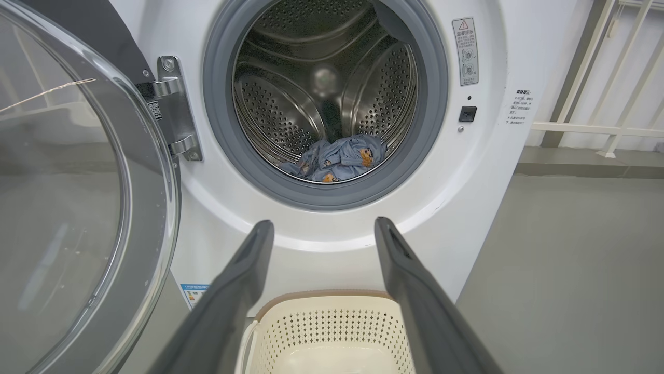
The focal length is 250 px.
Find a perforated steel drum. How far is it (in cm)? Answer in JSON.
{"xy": [280, 103], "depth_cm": 63.8}
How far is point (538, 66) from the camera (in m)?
0.305
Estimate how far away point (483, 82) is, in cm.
33.0
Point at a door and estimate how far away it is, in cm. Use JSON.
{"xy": [78, 208], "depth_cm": 20.7}
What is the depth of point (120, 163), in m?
0.237
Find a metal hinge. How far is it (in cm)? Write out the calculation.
Position in the image: (171, 109)
Endpoints: (156, 66), (178, 153)
Apparent span = sqrt((178 - 156)^2 + (153 - 66)^2) = 90 px
Physical span ≈ 10.8 cm
Distance from the camera = focal length * physical span / apparent span = 250 * 10.8 / 90 = 30.0 cm
